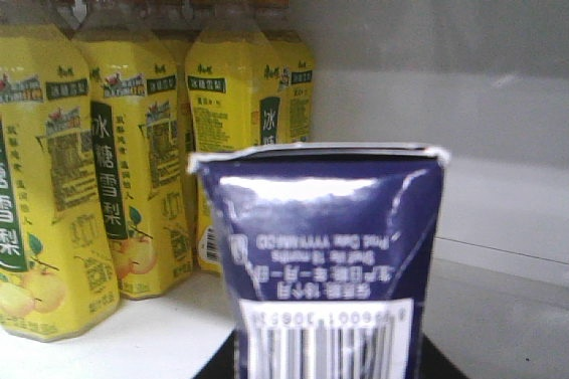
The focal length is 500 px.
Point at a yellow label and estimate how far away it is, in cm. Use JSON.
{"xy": [58, 289], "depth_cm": 29.1}
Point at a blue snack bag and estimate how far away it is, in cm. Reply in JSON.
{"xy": [325, 226], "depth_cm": 7.1}
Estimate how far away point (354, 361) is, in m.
0.072
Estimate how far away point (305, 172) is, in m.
0.073
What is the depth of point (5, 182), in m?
0.271
